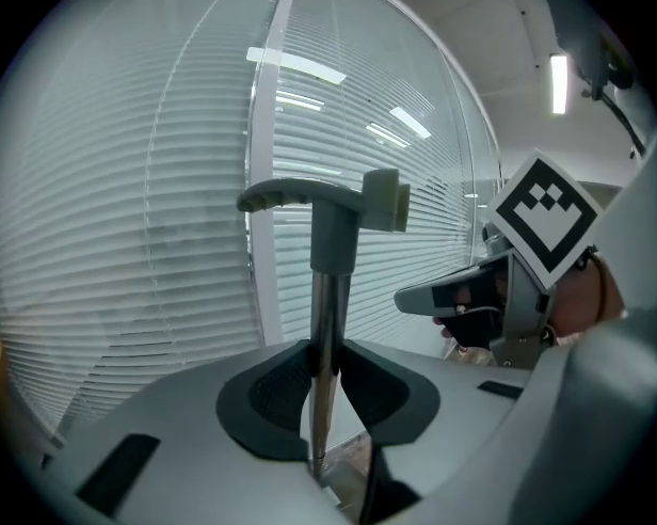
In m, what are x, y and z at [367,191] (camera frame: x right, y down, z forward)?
(0.018, -0.034, 0.071)

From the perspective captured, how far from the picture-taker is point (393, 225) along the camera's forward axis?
73mm

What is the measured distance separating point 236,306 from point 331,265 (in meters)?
0.222

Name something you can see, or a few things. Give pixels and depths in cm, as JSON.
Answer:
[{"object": "long metal pole", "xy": [326, 331], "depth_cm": 8.9}, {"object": "grey curved grip", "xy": [319, 196], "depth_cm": 7.4}]

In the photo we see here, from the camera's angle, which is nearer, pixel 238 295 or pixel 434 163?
pixel 238 295

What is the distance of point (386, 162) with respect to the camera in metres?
0.344

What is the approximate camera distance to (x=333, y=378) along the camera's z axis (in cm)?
9.5

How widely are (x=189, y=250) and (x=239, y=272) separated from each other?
8.0cm

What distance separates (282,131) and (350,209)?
25.7cm

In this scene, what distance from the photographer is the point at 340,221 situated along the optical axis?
3.03 inches

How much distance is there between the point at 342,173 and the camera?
291 millimetres

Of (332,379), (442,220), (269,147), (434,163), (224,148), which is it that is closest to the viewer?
(332,379)

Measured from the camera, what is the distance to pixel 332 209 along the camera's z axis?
0.249 ft

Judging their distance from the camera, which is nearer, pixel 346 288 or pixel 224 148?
pixel 346 288

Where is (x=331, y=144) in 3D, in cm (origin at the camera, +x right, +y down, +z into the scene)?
(0.5, -22.6, 26.7)

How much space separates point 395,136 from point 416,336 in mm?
711

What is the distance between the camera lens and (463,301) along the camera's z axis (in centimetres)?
11.3

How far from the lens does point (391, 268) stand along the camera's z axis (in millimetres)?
417
